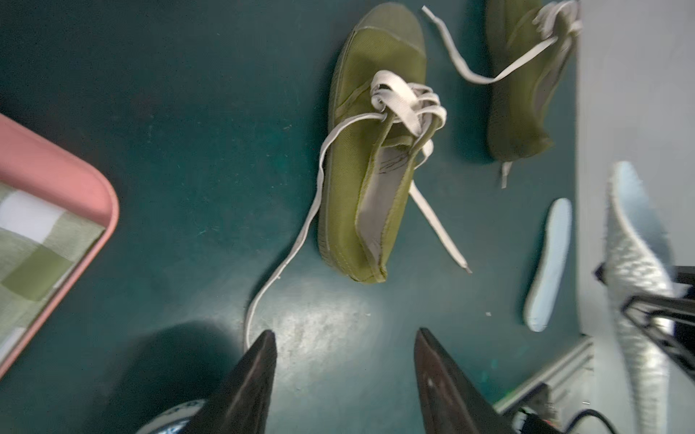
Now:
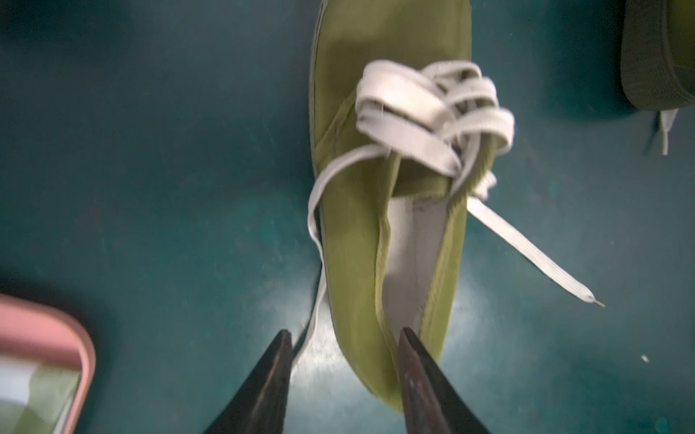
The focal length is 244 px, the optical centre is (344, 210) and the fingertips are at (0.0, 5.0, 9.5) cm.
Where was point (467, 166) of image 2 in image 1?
[423, 131]
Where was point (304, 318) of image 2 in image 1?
[292, 236]
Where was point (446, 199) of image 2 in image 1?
[407, 154]
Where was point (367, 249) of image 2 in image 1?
[356, 180]
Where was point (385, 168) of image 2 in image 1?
[380, 128]
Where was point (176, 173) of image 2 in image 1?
[225, 97]
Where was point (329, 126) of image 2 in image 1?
[346, 99]
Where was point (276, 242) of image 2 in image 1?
[285, 171]
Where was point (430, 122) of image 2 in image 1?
[410, 106]
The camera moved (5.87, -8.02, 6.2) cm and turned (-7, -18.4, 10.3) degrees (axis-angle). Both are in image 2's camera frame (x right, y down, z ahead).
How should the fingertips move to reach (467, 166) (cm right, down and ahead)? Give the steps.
Same point in image 1: (423, 131)
Lens distortion: small
Without the rotation = (423, 131) rotated by (7, 18.4, -10.3) degrees = (508, 55)
Parallax in y = 55 − 166 = -111 px
Pixels from centre = 55 − 210 = -155 px
Depth = (focal length × move down − pixels from centre × move ahead) / parallax = (244 × (-8.02) − (-155) × 6.2) / (-111) = (-1956.88 − (-961)) / (-111) = -995.88 / (-111) = 9.0 cm
Right of the camera = (x − centre x) × depth / focal length = (467 − 344) × 9.0 / 244 = 4.5 cm
Down from the camera = (y − centre y) × depth / focal length = (166 − 210) × 9.0 / 244 = -1.6 cm
From the fingertips = (right, down, depth) − fingertips = (4.5, -1.6, 9.0) − (0.0, 5.0, 9.5) = (4.5, -6.6, -0.5) cm
If I closed now, would that point be between the fingertips? no
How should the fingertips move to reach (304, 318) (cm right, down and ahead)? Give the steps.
Same point in image 1: (292, 236)
Lens distortion: small
Without the rotation = (292, 236) rotated by (7, 18.4, -10.3) degrees = (374, 208)
Parallax in y = 208 − 318 = -110 px
Pixels from centre = 208 − 210 = -2 px
Depth = (focal length × move down − pixels from centre × move ahead) / parallax = (244 × (-8.02) − (-2) × 6.2) / (-110) = (-1956.88 − (-12.4)) / (-110) = -1944.48 / (-110) = 17.7 cm
Right of the camera ≈ -2.8 cm
Down from the camera ≈ 7.3 cm
From the fingertips = (right, down, depth) − fingertips = (-2.8, 7.3, 17.7) − (0.0, 5.0, 9.5) = (-2.8, 2.3, 8.2) cm
If I closed now, would that point be between the fingertips? no
